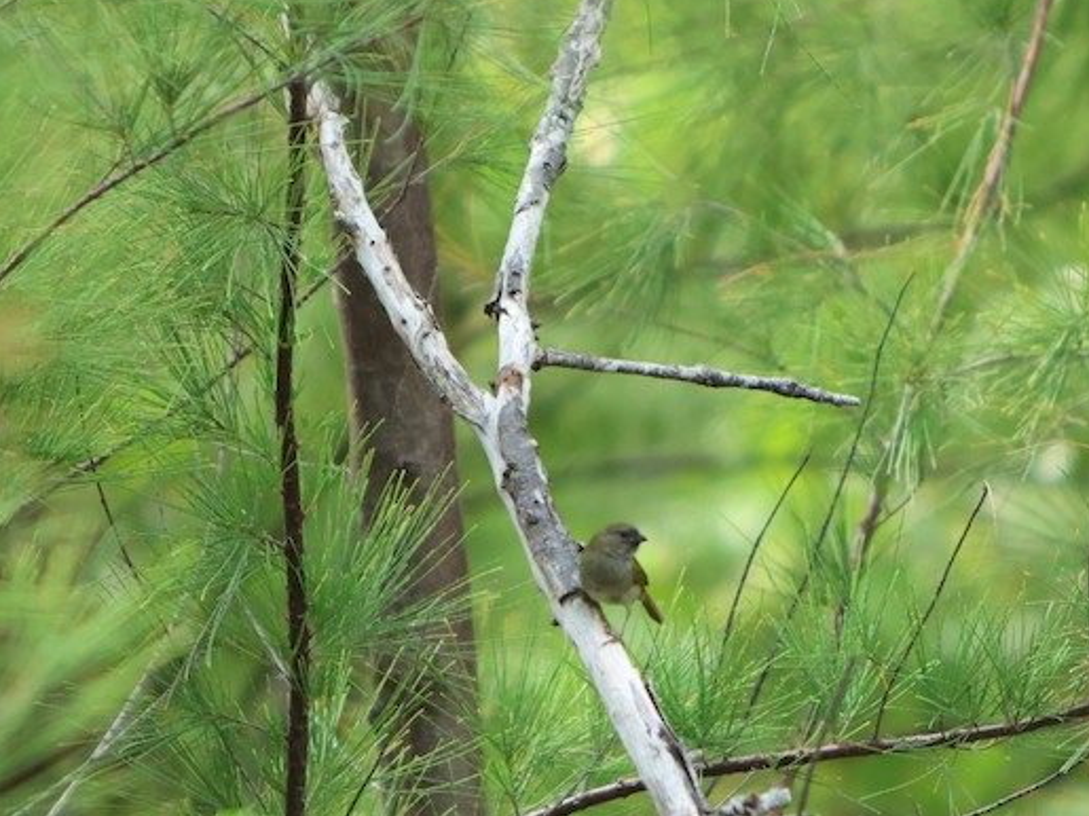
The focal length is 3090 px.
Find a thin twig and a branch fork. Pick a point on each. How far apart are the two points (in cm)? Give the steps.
Thin twig: pixel (692, 375), depth ≈ 267.2 cm
Branch fork: pixel (574, 612), depth ≈ 249.5 cm
Offset in the image plane ≈ 22.4 cm
Depth offset = 267.2 − 249.5 = 17.7 cm
Distance = √(offset in the image plane² + depth offset²) = √(22.4² + 17.7²) = 28.5 cm
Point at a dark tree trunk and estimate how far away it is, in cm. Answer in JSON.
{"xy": [426, 751], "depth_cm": 337.6}
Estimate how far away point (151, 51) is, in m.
2.74
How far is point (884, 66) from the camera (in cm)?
428.7
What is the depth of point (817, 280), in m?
4.04
